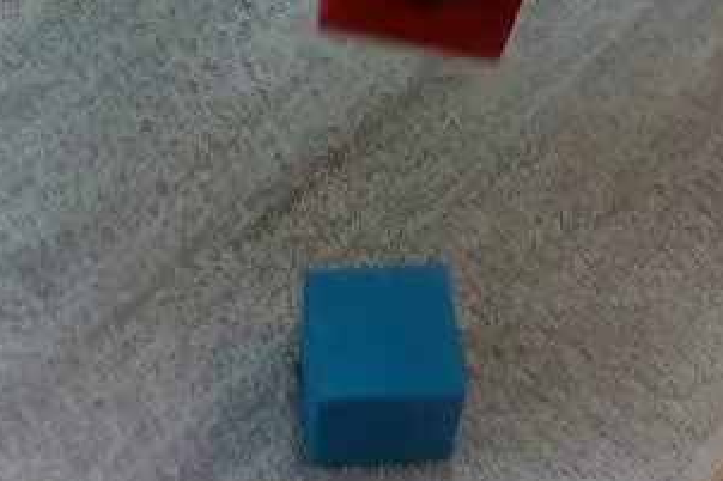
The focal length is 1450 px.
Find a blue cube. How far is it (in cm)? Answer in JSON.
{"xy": [384, 367], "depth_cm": 38.0}
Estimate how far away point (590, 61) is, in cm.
51.3
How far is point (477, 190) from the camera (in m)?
0.477
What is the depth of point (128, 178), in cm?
47.1
